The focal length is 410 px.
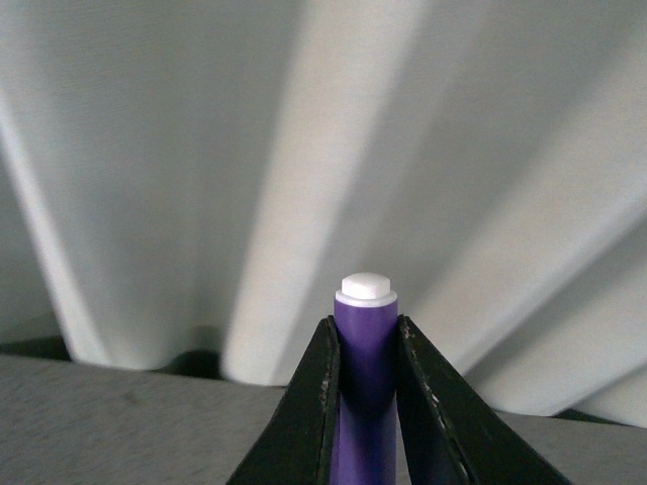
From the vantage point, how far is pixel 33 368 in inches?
13.68

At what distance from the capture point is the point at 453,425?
0.064 m

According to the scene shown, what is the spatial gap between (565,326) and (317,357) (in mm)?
381

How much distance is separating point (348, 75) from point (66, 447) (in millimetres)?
347

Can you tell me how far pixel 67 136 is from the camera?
0.190 m

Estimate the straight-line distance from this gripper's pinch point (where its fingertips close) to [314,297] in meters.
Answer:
0.177

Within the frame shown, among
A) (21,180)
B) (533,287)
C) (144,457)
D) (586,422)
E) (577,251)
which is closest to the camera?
(21,180)

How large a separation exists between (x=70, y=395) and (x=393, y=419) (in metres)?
0.349

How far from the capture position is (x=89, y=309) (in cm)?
28.7

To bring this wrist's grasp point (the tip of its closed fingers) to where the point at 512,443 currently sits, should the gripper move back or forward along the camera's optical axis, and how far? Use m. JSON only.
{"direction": "back", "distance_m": 0.040}

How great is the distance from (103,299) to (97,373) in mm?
114

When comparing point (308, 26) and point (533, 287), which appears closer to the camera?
point (308, 26)

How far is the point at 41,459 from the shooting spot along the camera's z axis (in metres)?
0.306

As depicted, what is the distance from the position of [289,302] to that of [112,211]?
124 millimetres

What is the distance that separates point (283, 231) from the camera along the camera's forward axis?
0.237 m

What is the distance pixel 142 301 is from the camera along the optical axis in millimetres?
313

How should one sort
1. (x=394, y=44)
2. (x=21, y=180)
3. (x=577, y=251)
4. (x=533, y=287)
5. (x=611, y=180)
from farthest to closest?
(x=533, y=287), (x=577, y=251), (x=611, y=180), (x=21, y=180), (x=394, y=44)

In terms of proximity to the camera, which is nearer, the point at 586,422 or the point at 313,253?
the point at 313,253

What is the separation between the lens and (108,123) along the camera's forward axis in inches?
7.81

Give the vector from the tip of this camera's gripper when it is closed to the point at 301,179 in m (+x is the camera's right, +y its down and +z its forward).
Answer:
(-0.020, -0.057, 0.106)

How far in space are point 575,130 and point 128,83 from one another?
23.5cm

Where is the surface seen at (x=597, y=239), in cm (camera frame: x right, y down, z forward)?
(16.5, -0.5, 24.0)

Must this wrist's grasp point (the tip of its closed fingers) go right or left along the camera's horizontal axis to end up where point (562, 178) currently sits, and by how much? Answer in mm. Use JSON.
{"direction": "right", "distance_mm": 133}

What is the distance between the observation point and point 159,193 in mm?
250

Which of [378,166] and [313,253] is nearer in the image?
[378,166]

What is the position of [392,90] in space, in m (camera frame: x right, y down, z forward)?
(0.031, -0.070, 0.179)

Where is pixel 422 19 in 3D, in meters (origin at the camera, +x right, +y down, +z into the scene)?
(0.038, -0.089, 0.156)
